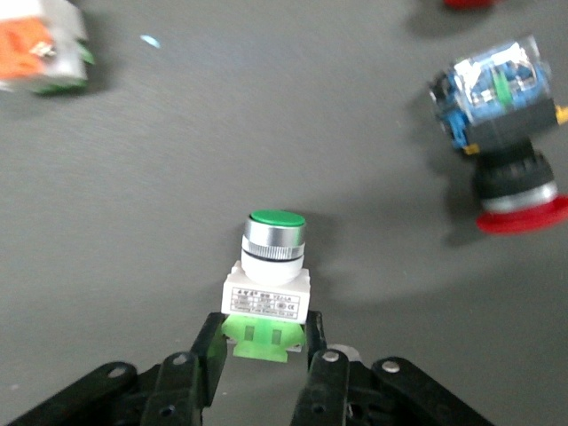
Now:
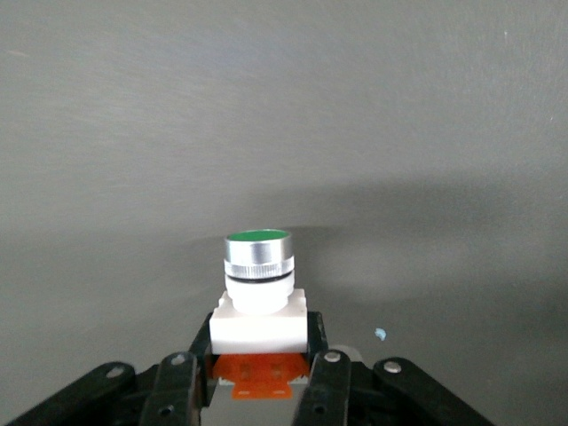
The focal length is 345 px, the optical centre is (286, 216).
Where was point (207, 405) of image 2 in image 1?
on the gripper
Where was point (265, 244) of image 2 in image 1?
moved
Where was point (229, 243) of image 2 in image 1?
moved
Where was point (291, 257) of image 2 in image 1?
moved
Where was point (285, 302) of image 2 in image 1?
moved
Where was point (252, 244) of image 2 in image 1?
moved
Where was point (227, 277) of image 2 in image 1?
moved
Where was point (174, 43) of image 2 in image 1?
out of view
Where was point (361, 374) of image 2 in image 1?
on the gripper
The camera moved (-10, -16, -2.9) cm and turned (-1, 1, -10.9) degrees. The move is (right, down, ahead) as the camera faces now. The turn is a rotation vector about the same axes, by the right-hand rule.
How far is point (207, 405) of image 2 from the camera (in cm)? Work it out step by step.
In image 1: it moves with the camera, so can't triangulate
Estimated depth ≈ 12.9 cm
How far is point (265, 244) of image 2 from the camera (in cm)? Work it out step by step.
In image 1: it moved, so can't triangulate
Estimated depth ≈ 13.3 cm
